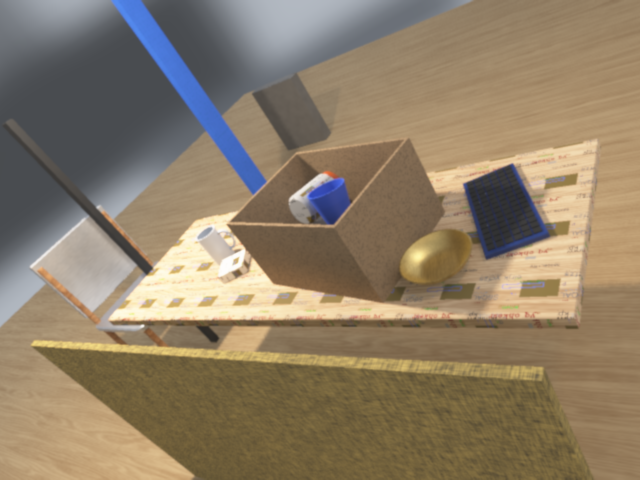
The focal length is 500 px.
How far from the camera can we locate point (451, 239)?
1.075 meters

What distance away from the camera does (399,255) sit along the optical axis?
1.090 m

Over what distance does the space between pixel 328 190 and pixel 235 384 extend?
0.466 metres

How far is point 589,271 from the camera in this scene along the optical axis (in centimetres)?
170.9

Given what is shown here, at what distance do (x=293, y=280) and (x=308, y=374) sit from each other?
417mm

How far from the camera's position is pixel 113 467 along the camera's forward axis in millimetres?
2278

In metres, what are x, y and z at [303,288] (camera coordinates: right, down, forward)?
(-0.041, 0.123, 1.260)

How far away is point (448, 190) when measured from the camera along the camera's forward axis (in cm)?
126.5

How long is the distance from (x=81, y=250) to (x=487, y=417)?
7.041 ft

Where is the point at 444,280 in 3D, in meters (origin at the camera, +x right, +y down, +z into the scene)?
(0.249, 0.081, 0.980)

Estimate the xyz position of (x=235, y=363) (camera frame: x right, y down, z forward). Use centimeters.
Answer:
(-16.3, 24.0, 97.5)

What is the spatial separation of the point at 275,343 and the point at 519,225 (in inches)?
61.85

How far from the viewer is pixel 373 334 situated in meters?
2.046

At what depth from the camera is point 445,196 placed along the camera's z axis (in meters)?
1.251

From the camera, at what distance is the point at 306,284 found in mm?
1231

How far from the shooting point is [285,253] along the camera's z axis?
3.851ft

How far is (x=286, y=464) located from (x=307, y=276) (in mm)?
524

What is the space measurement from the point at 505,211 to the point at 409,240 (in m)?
0.217

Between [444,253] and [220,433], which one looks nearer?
[444,253]
